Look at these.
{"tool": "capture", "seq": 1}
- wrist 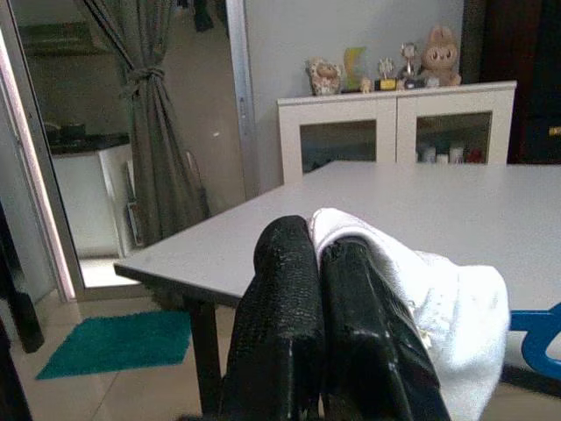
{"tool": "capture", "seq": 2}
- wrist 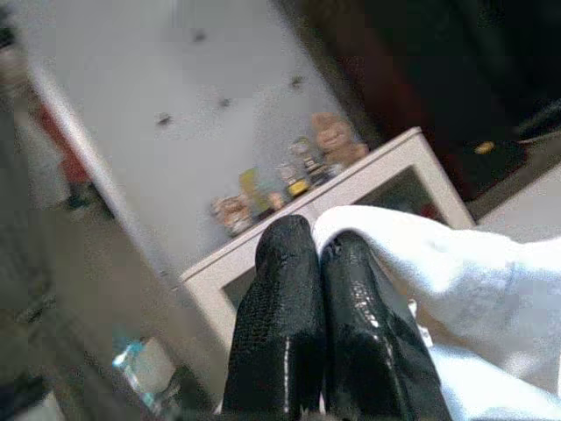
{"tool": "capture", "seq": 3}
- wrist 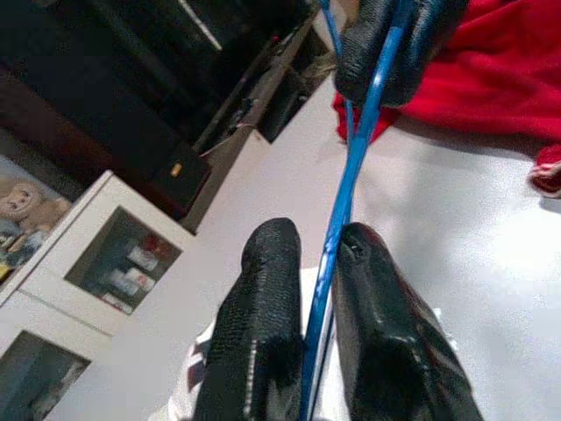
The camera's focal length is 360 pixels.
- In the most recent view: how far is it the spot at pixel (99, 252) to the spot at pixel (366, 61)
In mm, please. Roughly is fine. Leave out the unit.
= 1017
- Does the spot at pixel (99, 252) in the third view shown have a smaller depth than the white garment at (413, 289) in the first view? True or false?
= false
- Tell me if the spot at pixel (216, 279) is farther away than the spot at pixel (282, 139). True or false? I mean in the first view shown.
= false
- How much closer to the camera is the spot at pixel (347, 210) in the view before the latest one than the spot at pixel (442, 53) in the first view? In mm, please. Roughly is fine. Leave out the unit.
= 1214
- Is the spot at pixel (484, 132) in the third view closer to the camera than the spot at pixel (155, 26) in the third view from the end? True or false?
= true
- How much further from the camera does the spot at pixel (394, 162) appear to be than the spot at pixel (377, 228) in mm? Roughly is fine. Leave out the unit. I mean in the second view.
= 879
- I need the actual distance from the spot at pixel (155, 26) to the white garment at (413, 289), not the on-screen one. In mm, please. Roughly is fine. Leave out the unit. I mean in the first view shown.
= 1428
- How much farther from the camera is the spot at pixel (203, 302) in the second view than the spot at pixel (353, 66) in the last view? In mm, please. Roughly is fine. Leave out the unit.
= 800
